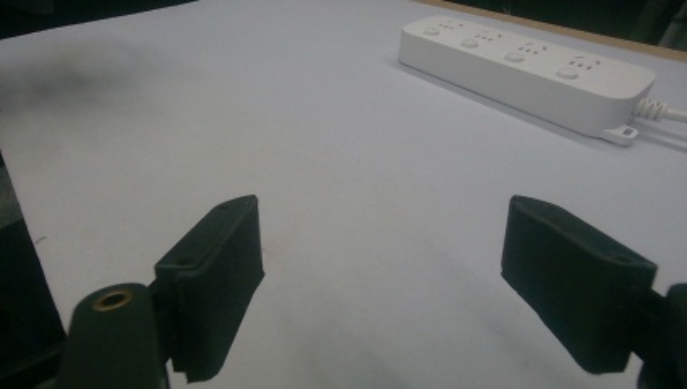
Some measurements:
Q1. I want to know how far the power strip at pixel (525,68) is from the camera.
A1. 26.1 centimetres

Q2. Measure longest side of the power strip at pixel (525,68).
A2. 19.1 centimetres

